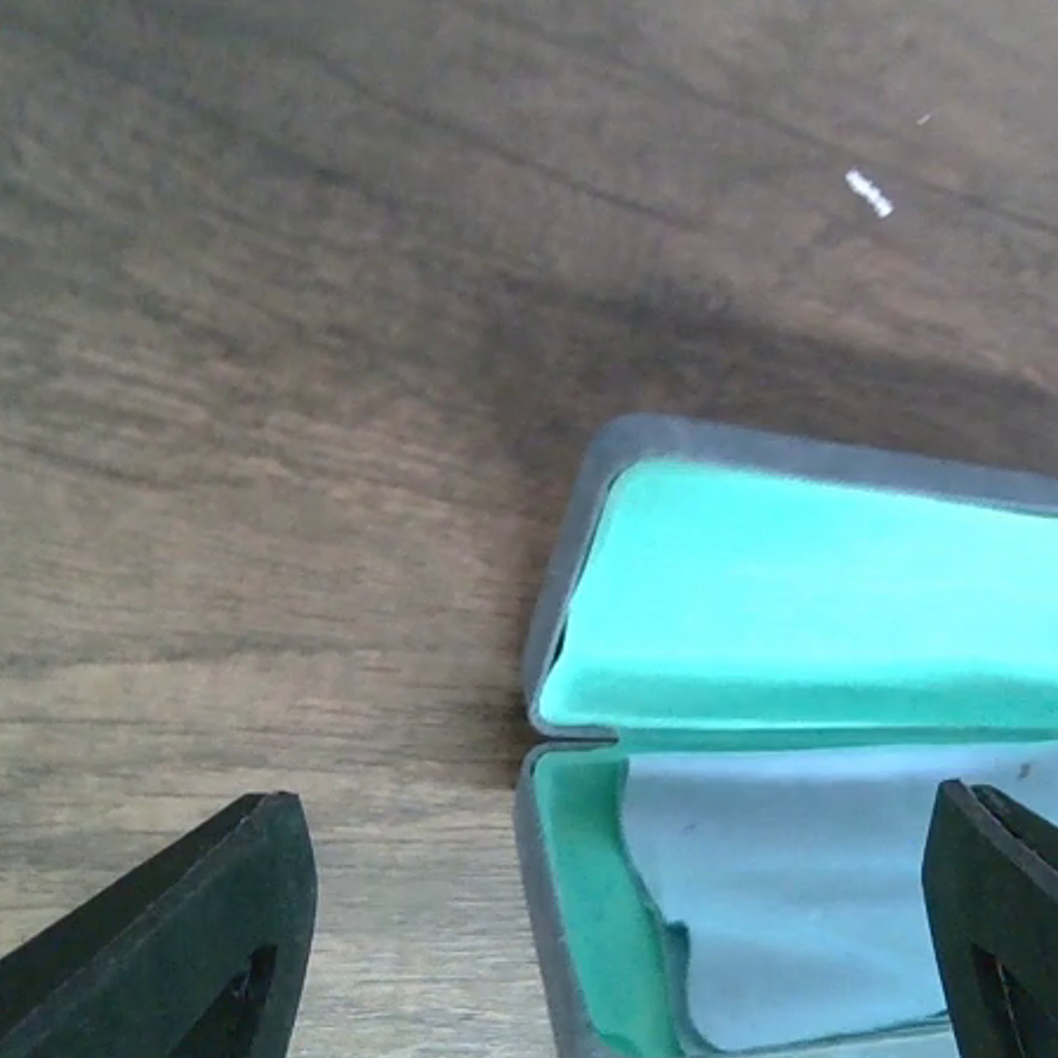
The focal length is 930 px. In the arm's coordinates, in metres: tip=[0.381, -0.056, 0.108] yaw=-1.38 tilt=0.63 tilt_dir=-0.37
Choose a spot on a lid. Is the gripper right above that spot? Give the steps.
Lid: pixel (750, 583)
Going straight down, the gripper lands at: (445, 720)
Error right in the image ≈ 0.057 m
Error up in the image ≈ 0.028 m
Image right, in the arm's axes = (cos(yaw), sin(yaw)) = (cos(-1.38), sin(-1.38)) = (0.190, -0.982)
Image up, in the arm's axes = (-sin(yaw), cos(yaw)) = (0.982, 0.190)
Move = error right * image right + error up * image up = 0.057 * (0.190, -0.982) + 0.028 * (0.982, 0.190) = (0.038, -0.051) m
Goal = tip + move = (0.381, -0.056) + (0.038, -0.051) = (0.419, -0.107) m
Length of the move = sqrt(0.038^2 + (-0.051)^2) = 0.064 m
Lined up (within 0.02 m)? 0.064 >= 0.02, so no
